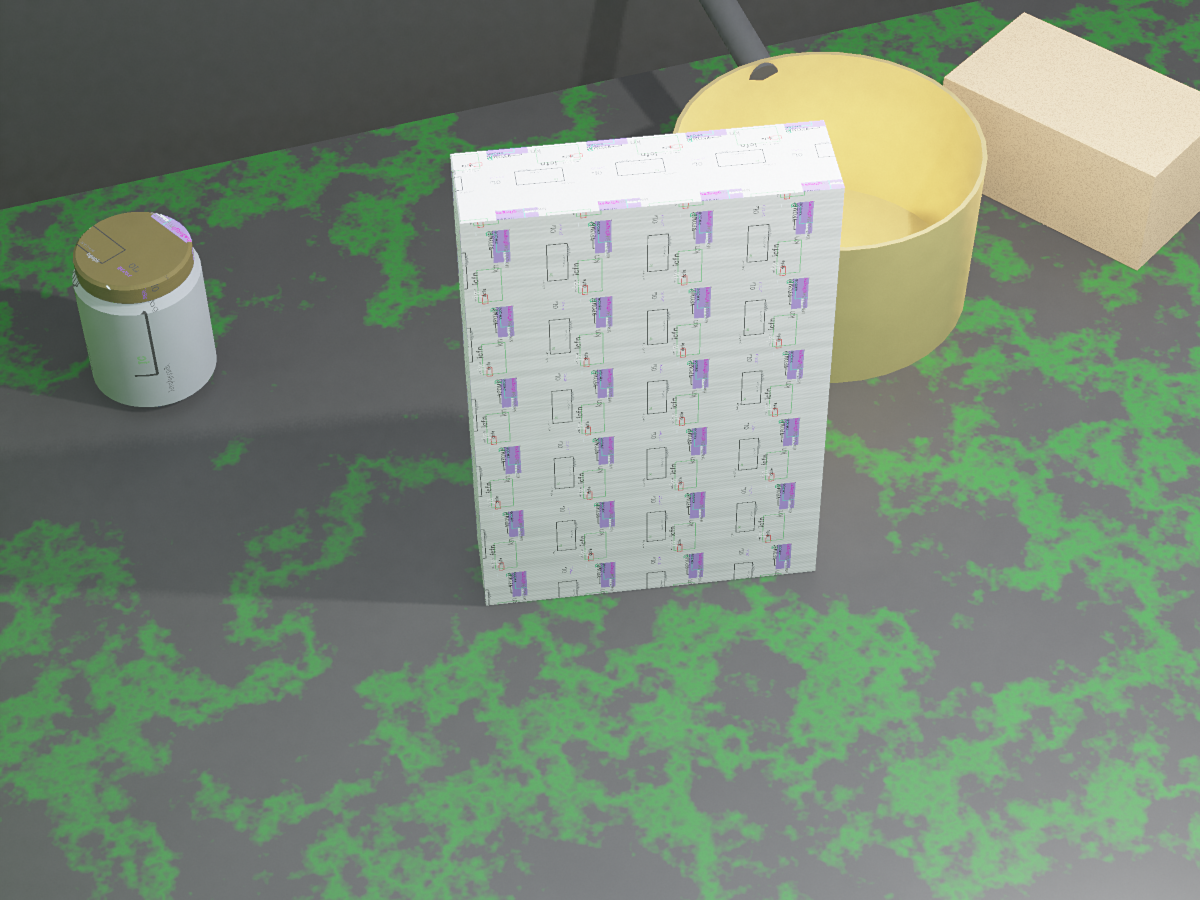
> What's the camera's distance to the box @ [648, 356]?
1.32 m.
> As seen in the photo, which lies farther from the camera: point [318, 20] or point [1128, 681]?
Point [318, 20].
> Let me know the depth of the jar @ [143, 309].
1.50 m.
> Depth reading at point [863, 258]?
1.50 m.
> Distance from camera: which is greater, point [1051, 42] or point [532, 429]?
Point [1051, 42].
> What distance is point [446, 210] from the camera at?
1.70 m.
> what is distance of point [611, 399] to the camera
1.34 m.
